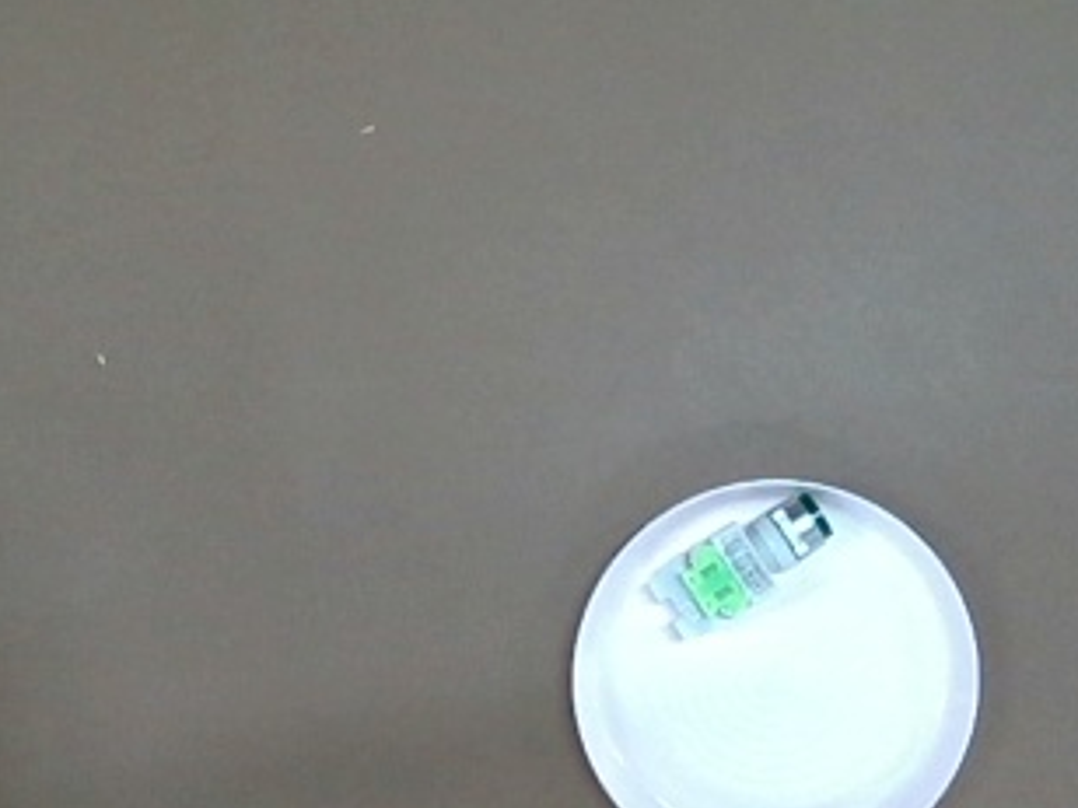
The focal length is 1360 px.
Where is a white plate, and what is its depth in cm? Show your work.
Position in the image: (771, 746)
Opposite edges: (575, 680), (978, 680)
Span in the image = 978 − 575 = 403 px
Physical span ≈ 18.4 cm
Distance = focal length × physical span ÷ span in the image = 1360 × 18.4 ÷ 403 = 62.1 cm
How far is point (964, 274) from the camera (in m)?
0.619
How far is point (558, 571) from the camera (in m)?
0.640
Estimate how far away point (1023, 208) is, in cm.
61.5
